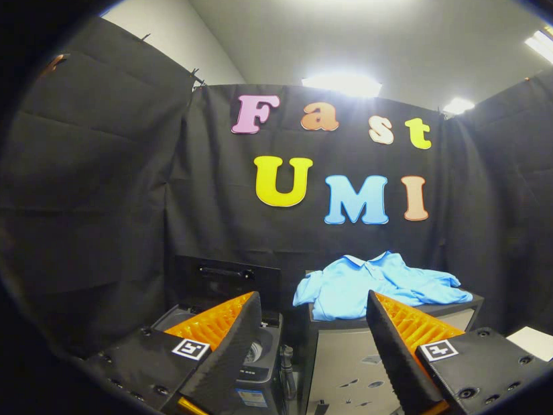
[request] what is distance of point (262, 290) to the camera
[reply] 0.607 m.
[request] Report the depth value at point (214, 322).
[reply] 0.101 m.
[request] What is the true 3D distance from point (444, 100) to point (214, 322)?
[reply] 3.727 m.
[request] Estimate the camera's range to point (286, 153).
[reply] 1.211 m.
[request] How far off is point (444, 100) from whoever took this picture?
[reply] 2.157 m.
